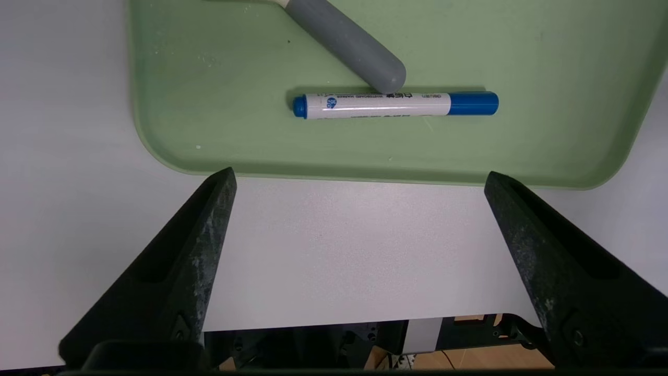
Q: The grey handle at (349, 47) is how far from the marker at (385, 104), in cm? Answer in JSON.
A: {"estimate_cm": 4}
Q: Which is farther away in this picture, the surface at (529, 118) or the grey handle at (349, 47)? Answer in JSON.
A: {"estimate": "surface at (529, 118)"}
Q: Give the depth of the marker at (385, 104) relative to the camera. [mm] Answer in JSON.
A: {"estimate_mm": 221}
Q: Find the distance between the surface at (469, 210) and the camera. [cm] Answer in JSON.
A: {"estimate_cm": 29}
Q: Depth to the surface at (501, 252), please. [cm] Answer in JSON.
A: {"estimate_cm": 31}
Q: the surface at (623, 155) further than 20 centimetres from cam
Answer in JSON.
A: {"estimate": true}
